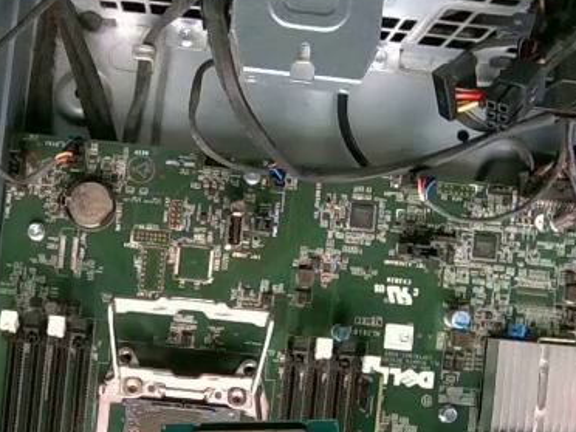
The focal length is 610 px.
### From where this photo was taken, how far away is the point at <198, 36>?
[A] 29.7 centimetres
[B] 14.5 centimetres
A

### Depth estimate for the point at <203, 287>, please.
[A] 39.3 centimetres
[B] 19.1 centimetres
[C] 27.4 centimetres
C

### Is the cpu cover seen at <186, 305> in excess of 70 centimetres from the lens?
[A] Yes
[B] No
B

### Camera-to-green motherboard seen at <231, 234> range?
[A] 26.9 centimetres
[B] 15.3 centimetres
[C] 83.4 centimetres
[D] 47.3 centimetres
A

